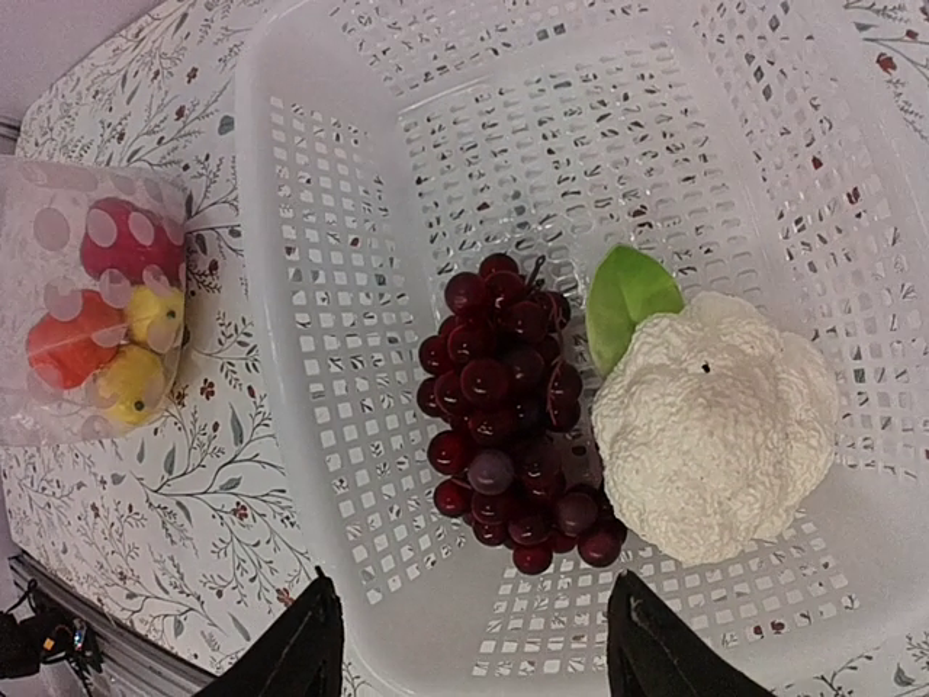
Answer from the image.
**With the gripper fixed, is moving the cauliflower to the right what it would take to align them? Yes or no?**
No

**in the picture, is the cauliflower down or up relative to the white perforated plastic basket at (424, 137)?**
Down

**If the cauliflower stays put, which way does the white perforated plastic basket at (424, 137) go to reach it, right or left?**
Right

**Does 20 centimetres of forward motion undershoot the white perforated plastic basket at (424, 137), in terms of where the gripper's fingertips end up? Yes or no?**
Yes

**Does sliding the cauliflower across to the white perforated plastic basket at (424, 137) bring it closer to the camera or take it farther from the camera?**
Farther

